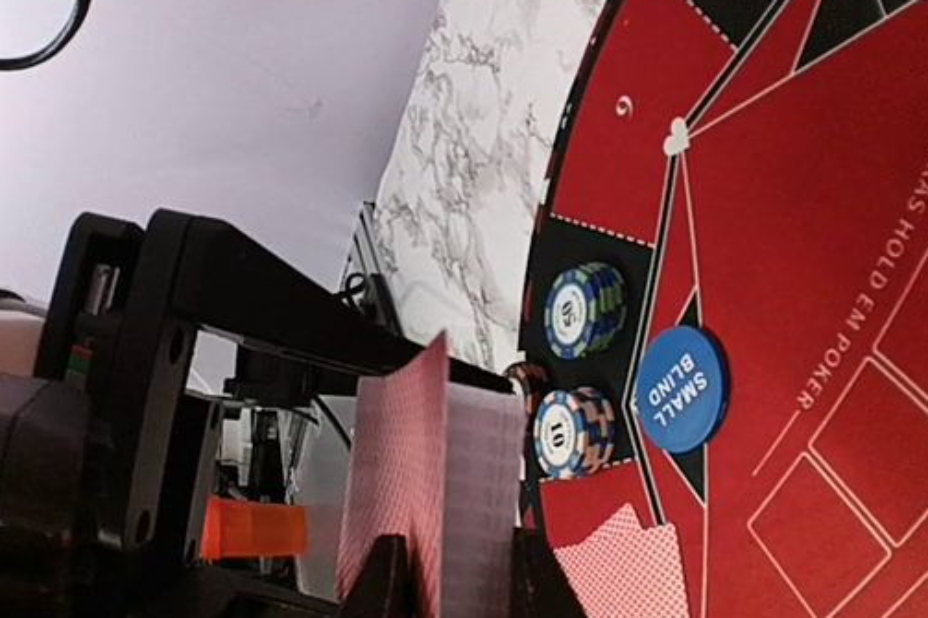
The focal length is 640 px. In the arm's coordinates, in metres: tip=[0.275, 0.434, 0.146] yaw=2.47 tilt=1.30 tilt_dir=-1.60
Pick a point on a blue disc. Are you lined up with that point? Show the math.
Blue disc: at (683, 386)
Where the gripper would land, going straight down: (873, 493)
Gap right in the image ≈ -0.072 m
Gap up in the image ≈ 0.049 m
Image right, in the arm's axes = (cos(yaw), sin(yaw)) = (cos(2.47), sin(2.47)) = (-0.783, 0.622)
Image up, in the arm's axes = (-sin(yaw), cos(yaw)) = (-0.622, -0.783)
Move = gap right × image right + gap up × image up = -0.072 × (-0.783, 0.622) + 0.049 × (-0.622, -0.783) = (0.026, -0.083) m
Goal = tip + move = (0.275, 0.434) + (0.026, -0.083) = (0.301, 0.351) m
Length of the move = √(0.026² + (-0.083)²) = 0.087 m
Lined up (within 0.02 m)? 0.087 ≥ 0.02, so no
